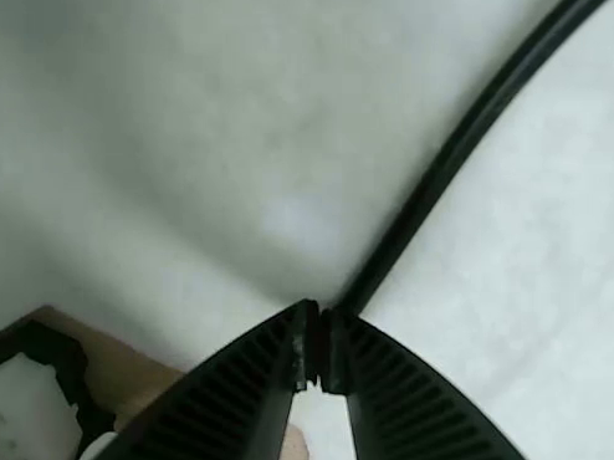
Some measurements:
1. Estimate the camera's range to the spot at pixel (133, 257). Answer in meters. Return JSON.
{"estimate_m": 0.134}
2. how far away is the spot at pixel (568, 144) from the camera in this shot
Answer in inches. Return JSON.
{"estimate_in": 3.8}
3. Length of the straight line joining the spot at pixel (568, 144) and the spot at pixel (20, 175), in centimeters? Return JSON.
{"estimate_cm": 11.3}
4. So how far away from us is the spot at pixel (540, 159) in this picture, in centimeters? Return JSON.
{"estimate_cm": 10.0}
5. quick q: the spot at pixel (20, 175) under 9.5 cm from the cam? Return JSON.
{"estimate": false}
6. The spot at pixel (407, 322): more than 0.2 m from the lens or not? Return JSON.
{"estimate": false}
